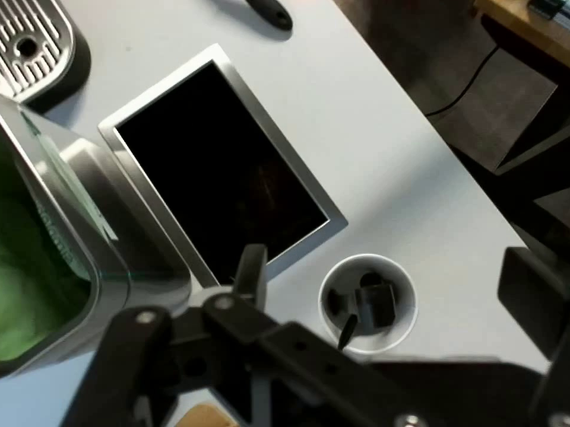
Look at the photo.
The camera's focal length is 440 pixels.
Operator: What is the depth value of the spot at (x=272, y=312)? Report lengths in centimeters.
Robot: roughly 51.1 centimeters
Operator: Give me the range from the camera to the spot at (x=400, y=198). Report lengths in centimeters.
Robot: roughly 51.5 centimeters
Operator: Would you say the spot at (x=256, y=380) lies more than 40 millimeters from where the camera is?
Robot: yes
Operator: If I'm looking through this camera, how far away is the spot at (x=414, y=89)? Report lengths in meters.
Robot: roughly 1.404 meters
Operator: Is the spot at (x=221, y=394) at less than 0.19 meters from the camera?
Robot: yes
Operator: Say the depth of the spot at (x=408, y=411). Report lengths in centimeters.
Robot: roughly 7.0 centimeters
